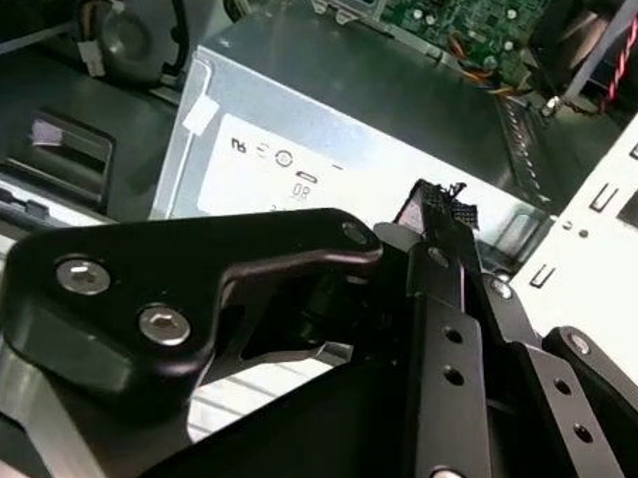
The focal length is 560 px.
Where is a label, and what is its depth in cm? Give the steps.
Location: (258, 173)
Opposite edges: (212, 161), (340, 201)
Size in pixels = sqrt((340 - 212)^2 + (201 - 161)^2) = 134 px
Physical size: about 5.0 cm
Depth = focal length * physical size / size in pixels = 560 * 5.0 / 134 = 20.9 cm
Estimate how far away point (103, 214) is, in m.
0.22
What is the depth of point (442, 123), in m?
0.24
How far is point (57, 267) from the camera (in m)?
0.07
